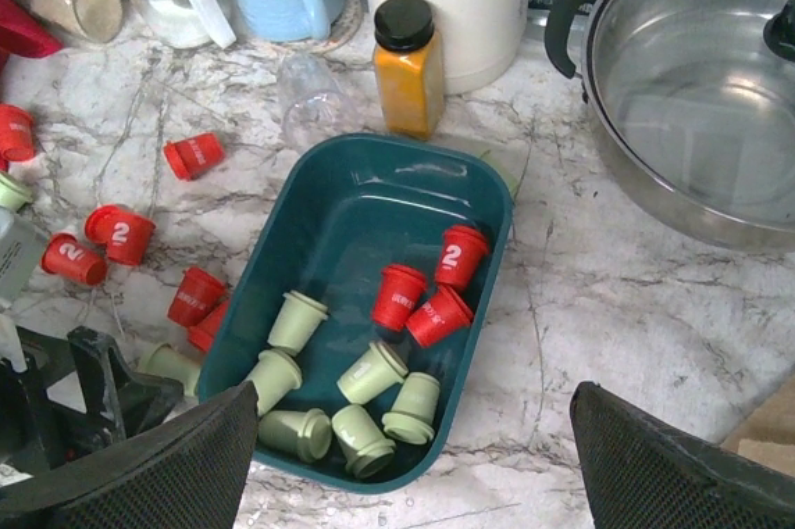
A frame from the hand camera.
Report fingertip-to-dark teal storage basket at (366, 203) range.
33.0 cm away.
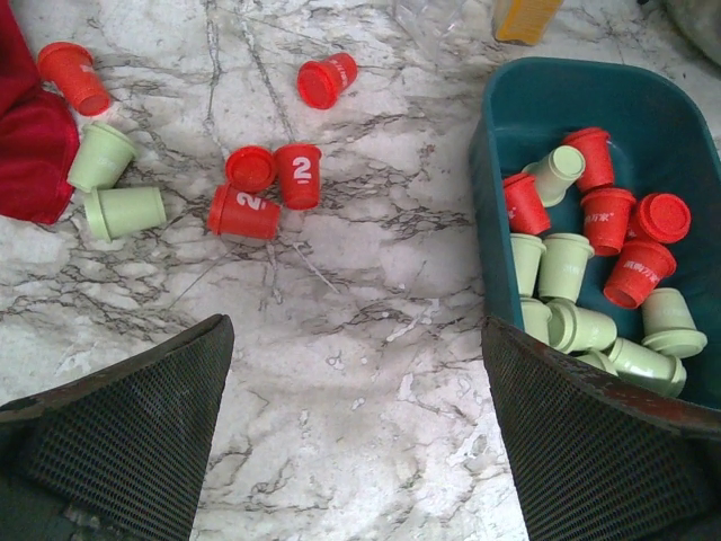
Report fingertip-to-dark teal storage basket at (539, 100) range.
28.3 cm away.
